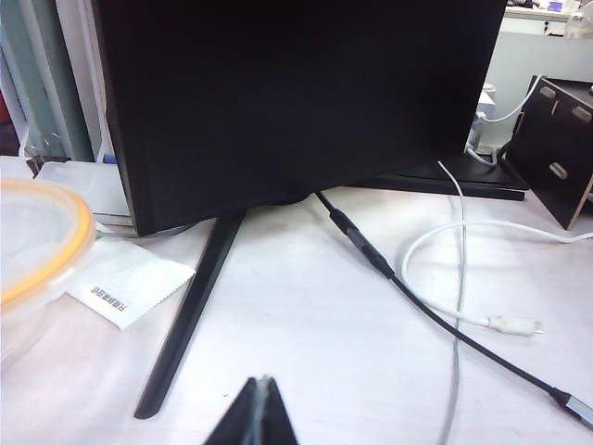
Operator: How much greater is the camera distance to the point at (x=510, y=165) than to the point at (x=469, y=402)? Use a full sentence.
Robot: The point at (x=510, y=165) sits deeper in the scene than the point at (x=469, y=402), by 321 mm.
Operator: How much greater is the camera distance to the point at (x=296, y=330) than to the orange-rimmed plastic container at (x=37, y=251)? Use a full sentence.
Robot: The point at (x=296, y=330) sits deeper in the scene than the orange-rimmed plastic container at (x=37, y=251), by 60 mm.
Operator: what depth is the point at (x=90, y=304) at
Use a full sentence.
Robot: The z-distance from the camera to the point at (x=90, y=304) is 303 mm.
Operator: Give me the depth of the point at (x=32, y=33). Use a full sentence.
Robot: In camera coordinates, the point at (x=32, y=33) has a depth of 356 mm.
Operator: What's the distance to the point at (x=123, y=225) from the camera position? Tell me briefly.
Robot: The depth of the point at (x=123, y=225) is 388 mm.
